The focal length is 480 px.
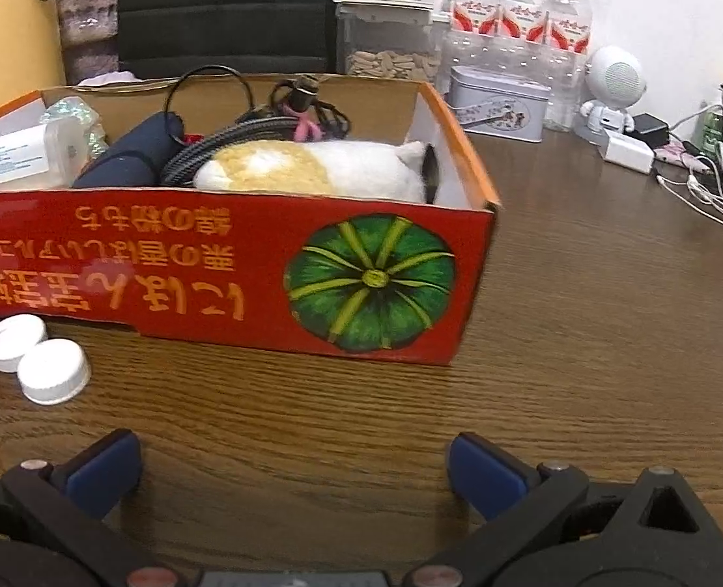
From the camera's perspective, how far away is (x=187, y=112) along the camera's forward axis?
13.50 inches

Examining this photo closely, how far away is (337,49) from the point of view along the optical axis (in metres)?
0.485

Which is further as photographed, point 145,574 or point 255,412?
point 255,412

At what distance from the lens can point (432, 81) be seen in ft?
1.575

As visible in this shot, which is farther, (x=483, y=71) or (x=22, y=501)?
(x=483, y=71)

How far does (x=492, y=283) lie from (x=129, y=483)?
19.6cm

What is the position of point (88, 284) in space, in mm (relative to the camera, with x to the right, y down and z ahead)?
(-106, -5, 170)

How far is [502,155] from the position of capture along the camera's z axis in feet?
1.416

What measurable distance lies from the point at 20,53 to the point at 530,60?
559 millimetres

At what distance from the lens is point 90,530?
0.059m

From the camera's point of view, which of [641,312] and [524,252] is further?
[524,252]

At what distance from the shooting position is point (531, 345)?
0.691 feet

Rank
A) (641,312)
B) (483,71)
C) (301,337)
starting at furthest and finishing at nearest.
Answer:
1. (483,71)
2. (641,312)
3. (301,337)

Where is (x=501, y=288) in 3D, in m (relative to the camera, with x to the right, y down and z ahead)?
(0.073, -0.003, 0.245)

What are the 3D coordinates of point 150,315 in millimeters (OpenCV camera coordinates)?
(-83, 8, 179)

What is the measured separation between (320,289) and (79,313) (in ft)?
0.344

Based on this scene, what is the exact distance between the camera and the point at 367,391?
17.8cm

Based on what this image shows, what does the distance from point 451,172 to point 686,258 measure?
0.764 feet

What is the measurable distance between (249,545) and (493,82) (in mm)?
476

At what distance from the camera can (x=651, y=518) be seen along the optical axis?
0.077m

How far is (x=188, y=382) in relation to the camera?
6.76 inches

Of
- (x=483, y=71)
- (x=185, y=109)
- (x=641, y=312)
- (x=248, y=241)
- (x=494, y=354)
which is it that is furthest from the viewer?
(x=483, y=71)

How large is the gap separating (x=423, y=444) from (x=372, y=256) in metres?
0.066
